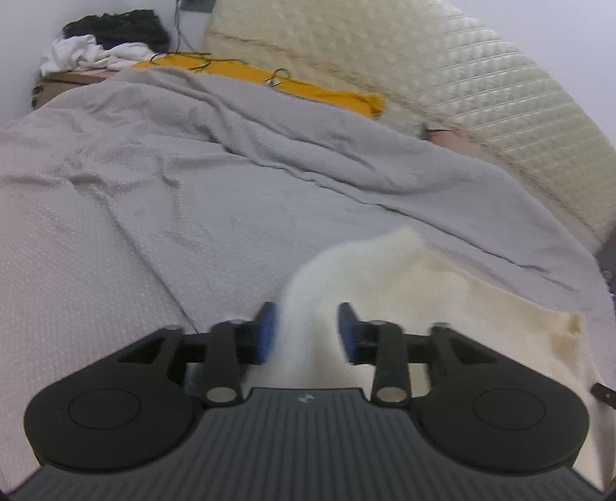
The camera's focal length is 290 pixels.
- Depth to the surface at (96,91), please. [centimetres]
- 38.2 centimetres
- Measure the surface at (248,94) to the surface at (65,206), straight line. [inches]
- 15.0 inches
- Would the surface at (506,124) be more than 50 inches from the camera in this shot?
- no
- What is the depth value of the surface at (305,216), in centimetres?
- 37.5 centimetres
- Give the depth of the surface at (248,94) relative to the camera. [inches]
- 18.9 inches
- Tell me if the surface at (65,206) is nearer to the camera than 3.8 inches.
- no
